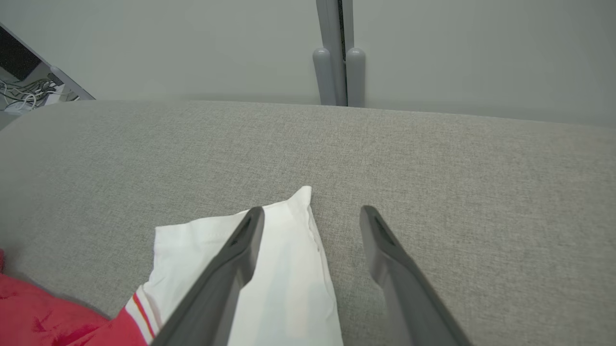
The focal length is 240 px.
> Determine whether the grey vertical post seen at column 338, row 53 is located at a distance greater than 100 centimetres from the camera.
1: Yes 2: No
2
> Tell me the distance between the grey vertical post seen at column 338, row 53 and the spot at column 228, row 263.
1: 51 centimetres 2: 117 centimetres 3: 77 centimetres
1
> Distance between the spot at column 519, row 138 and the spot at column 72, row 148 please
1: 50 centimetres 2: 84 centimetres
1
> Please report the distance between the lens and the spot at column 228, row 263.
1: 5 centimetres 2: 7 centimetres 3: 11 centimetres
2
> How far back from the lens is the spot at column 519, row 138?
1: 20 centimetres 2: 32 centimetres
1
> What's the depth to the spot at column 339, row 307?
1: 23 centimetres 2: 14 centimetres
2
